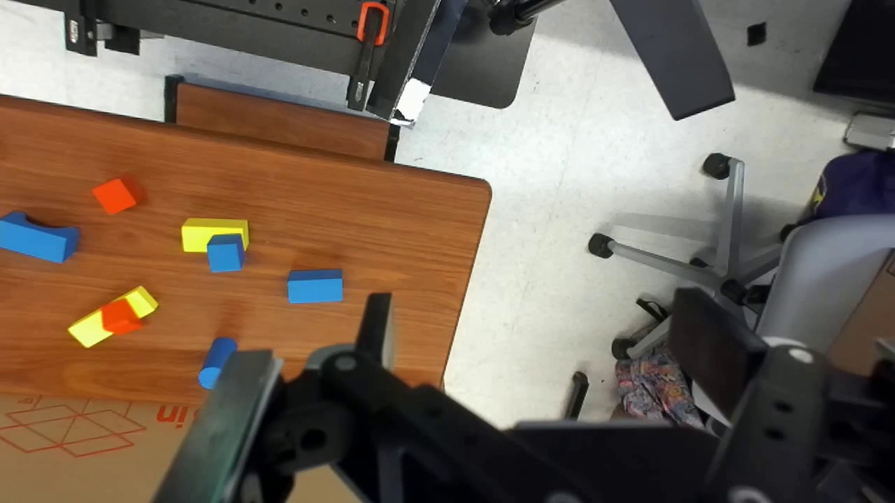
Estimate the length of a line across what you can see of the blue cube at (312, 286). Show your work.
True size ≈ 5.9 cm
Edge pixels: (287, 287), (342, 285)
Apparent size = √((342 - 287)² + (287 - 285)²) = 55 px
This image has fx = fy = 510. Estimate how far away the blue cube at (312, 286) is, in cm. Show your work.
Distance = focal length × true size / apparent size = 510 × 5.9 / 55 = 54.7 cm
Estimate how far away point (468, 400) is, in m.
1.668
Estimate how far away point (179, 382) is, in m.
0.619
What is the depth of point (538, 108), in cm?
130.4
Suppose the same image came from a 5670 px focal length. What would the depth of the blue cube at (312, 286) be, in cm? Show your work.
Distance = focal length × true size / apparent size = 5670 × 5.9 / 55 = 608.2 cm
